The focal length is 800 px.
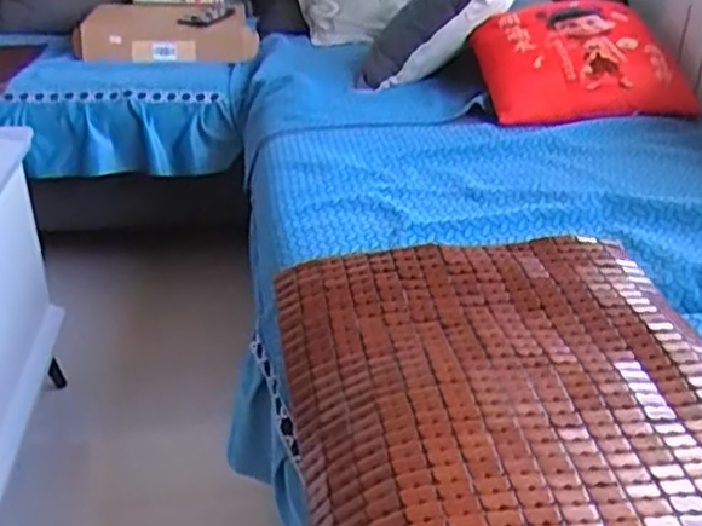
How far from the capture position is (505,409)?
70.6cm

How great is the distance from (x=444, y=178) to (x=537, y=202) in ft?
0.498

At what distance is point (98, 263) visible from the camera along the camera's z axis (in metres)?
1.975

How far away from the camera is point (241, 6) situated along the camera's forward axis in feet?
6.720

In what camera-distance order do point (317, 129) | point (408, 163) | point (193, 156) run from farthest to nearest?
point (193, 156), point (317, 129), point (408, 163)

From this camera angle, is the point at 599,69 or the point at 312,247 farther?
the point at 599,69

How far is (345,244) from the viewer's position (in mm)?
1012

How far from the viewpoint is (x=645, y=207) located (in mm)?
1068

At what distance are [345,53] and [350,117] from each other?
23.76 inches

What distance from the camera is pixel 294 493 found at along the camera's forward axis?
2.794ft

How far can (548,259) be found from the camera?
3.137ft

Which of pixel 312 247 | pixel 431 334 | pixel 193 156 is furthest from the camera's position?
pixel 193 156

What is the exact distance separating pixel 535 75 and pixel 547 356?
0.771 m

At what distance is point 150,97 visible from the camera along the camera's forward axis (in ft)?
5.502

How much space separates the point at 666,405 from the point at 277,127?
2.770 feet

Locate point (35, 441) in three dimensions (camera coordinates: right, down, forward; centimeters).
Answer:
(-59.1, 33.6, 151.1)

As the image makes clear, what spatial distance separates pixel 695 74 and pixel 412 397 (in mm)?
1091

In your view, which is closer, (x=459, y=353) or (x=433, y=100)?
(x=459, y=353)

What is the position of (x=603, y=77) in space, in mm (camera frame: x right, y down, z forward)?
(444, -326, 1400)

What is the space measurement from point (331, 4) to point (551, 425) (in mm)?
1574

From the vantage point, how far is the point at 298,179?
119.6 centimetres

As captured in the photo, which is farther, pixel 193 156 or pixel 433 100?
pixel 193 156

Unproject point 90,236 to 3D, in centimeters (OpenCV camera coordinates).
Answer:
(-63.2, -6.5, 194.5)
